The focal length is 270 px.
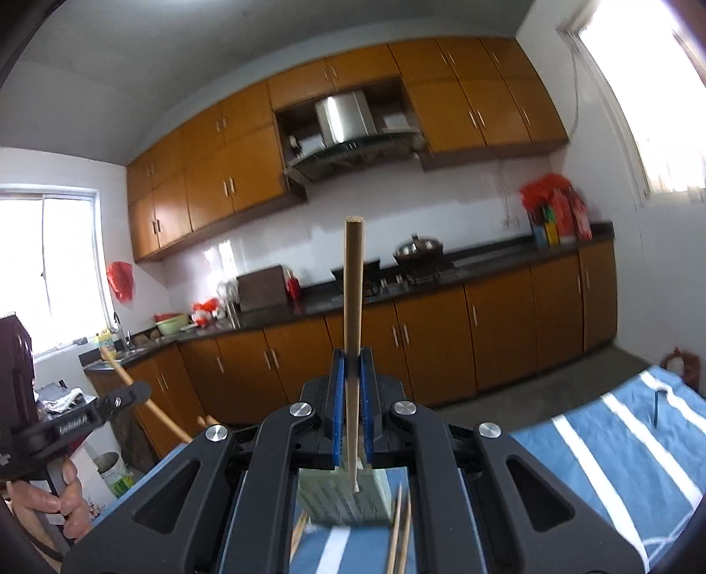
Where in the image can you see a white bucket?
[112,474]

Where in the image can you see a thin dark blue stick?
(656, 408)

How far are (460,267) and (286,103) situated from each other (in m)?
1.62

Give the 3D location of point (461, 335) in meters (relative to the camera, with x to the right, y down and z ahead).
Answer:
(0.592, 0.264, 1.391)

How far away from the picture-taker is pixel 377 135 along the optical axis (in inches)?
55.90

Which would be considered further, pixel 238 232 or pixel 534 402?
pixel 238 232

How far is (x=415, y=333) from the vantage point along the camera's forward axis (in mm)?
1423

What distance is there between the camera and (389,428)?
0.07 meters

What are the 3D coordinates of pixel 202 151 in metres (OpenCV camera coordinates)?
(-1.139, -1.026, 1.656)

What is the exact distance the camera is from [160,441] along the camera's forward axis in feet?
4.00

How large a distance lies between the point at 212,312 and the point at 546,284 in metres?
2.47

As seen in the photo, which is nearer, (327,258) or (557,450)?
(557,450)

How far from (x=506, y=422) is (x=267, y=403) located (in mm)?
1450

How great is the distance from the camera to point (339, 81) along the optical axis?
1471mm

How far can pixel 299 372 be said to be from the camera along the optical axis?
154.4 cm

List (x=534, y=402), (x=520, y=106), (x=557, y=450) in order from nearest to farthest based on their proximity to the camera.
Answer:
(x=557, y=450)
(x=534, y=402)
(x=520, y=106)

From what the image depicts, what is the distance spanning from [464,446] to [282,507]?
0.174 ft

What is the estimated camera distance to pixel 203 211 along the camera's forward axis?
171.7 cm

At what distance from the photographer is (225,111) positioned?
159.0 cm
